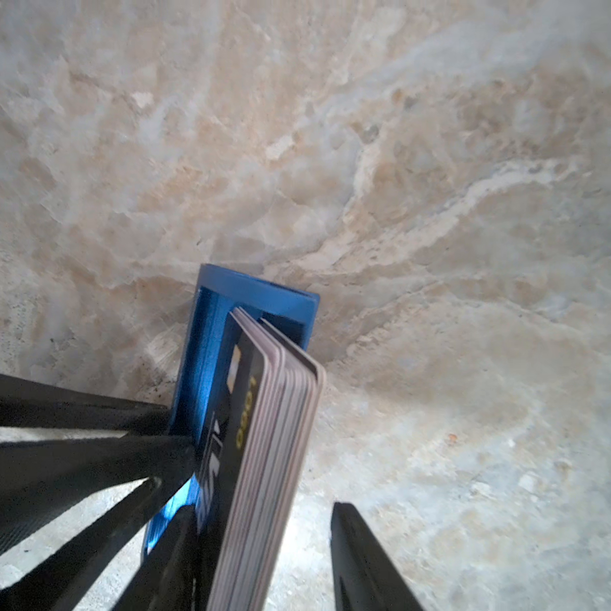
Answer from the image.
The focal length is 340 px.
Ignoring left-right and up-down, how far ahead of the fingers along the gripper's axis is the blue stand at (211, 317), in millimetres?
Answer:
49
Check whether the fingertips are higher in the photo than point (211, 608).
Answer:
yes
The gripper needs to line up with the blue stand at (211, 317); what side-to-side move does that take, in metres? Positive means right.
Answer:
-0.017
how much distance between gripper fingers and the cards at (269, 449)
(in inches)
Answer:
1.4
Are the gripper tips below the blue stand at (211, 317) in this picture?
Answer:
yes
